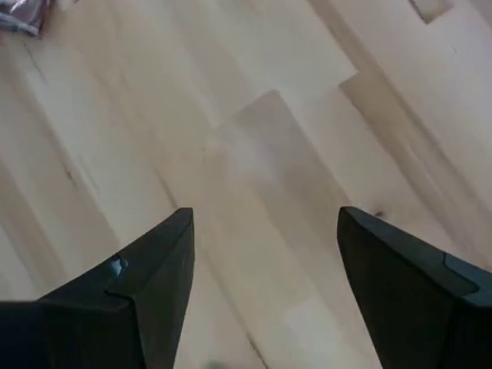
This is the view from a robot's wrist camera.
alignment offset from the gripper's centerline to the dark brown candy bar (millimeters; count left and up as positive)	[156, 71]
